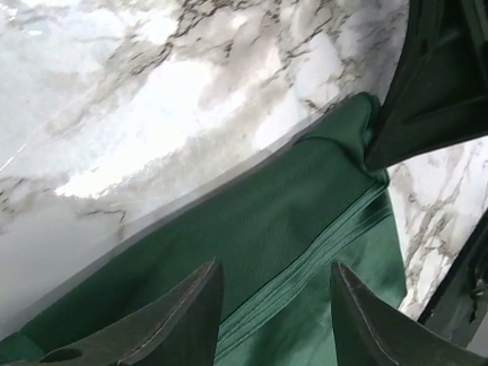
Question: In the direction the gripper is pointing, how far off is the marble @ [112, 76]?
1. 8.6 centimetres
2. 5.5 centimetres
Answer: 2

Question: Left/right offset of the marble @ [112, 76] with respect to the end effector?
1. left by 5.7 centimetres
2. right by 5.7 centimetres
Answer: 1

